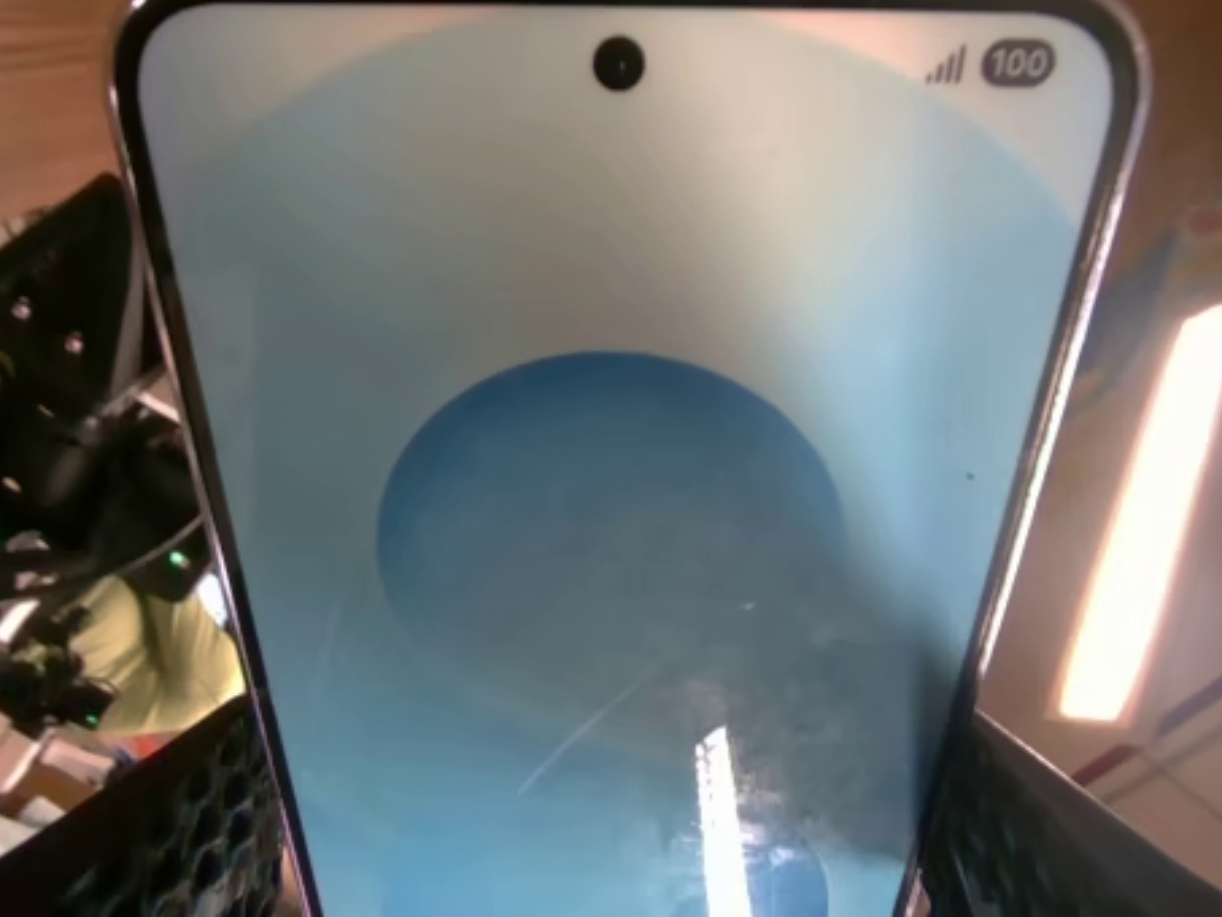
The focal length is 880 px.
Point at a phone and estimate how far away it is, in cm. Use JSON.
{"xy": [624, 244], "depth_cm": 6.6}
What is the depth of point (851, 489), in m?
0.07
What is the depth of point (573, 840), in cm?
9.3
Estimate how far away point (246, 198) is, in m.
0.07
